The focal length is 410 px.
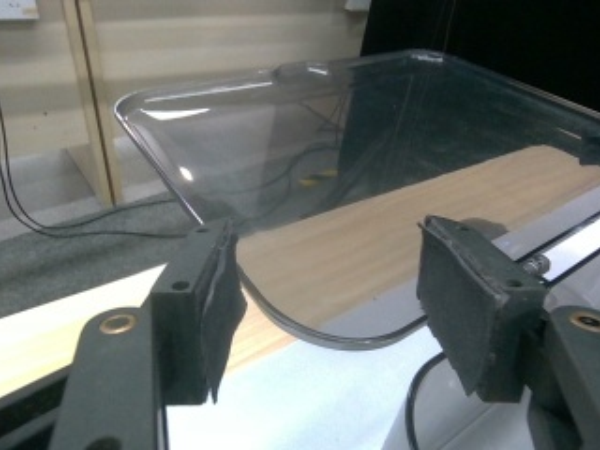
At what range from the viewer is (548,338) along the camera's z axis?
0.215ft

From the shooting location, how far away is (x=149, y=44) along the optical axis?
1.131 meters

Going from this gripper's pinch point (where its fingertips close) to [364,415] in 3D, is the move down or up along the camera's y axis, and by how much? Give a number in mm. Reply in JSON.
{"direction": "down", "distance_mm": 76}

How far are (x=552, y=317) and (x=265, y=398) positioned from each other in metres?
0.139

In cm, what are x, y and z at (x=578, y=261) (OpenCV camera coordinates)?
(8.5, 1.1, 12.5)

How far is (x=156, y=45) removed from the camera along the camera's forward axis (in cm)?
114.7

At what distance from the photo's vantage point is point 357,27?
5.076 feet

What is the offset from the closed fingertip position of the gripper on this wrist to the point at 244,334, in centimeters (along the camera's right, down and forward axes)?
(-3.5, 4.9, 9.6)

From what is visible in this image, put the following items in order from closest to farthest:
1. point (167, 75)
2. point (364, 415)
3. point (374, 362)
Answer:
1. point (364, 415)
2. point (374, 362)
3. point (167, 75)

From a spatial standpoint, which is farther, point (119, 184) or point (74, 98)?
point (119, 184)

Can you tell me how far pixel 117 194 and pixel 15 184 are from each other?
1.208 ft

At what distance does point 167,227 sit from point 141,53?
530 mm

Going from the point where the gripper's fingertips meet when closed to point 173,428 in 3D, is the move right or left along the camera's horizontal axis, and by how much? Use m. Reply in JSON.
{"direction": "left", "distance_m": 0.058}

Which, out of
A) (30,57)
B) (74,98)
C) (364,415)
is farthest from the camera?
(74,98)

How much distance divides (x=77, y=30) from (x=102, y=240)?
586mm

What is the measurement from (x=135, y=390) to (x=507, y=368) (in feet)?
0.197

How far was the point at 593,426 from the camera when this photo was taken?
5.0 centimetres

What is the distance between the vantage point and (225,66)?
131.5 cm

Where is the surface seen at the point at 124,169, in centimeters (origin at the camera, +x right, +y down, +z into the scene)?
(-67.2, -21.2, 154.1)

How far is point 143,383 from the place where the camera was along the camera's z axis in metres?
0.054

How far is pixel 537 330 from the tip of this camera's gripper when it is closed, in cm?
5.6

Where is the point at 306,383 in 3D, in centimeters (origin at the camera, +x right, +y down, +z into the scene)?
(0.3, 7.3, 18.7)

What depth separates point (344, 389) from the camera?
18.8cm

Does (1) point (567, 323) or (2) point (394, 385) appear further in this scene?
(2) point (394, 385)

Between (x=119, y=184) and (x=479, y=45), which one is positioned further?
(x=119, y=184)

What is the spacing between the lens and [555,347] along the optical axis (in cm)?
6.2

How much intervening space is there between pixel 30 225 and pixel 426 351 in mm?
1349
